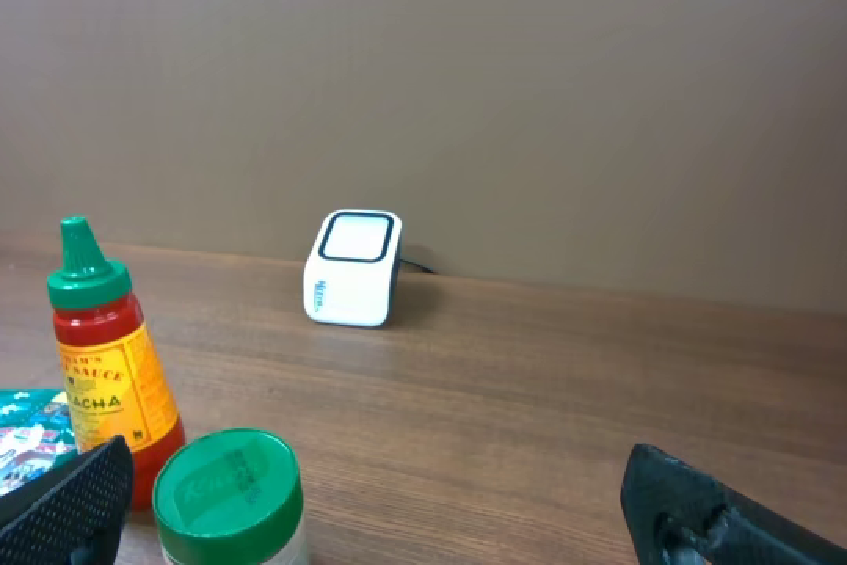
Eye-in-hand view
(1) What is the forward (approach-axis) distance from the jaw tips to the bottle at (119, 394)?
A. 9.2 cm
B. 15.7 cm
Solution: B
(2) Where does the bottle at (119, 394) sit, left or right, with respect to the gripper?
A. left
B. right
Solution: A
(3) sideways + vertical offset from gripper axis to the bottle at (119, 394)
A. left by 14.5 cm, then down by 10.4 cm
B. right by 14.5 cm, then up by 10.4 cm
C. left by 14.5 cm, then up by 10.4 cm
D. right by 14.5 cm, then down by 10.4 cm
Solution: A
